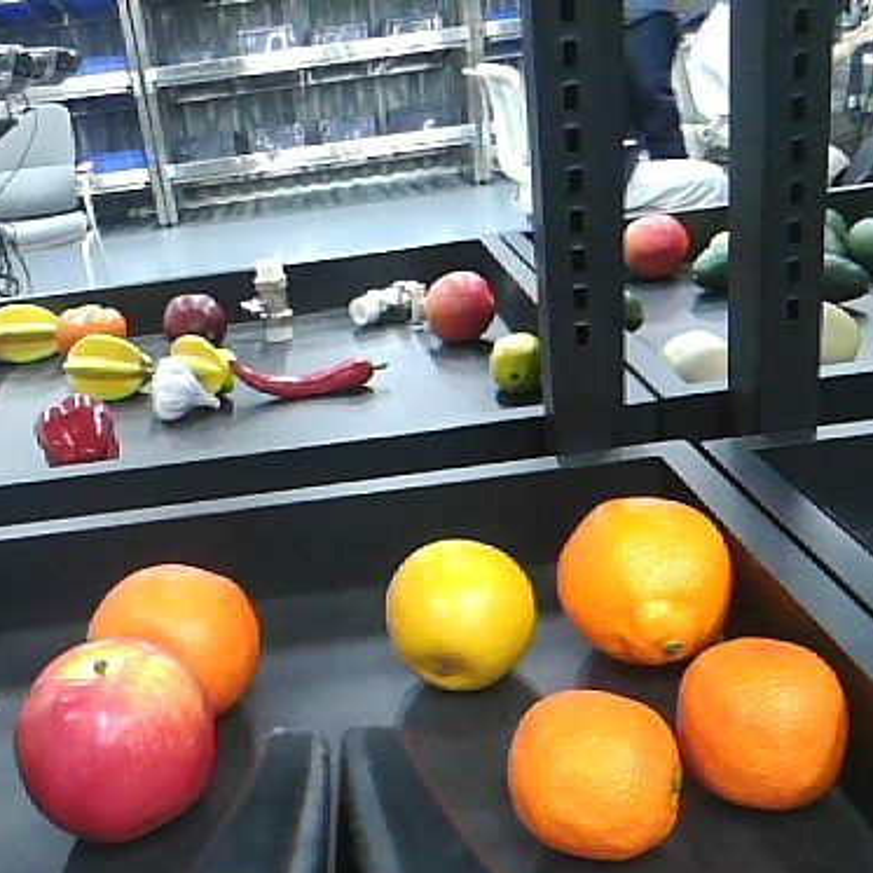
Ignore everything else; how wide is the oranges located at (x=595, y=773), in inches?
About 2.8 inches, judging by the image.

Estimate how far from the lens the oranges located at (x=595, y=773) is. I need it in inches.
Estimated at 18.9 inches.

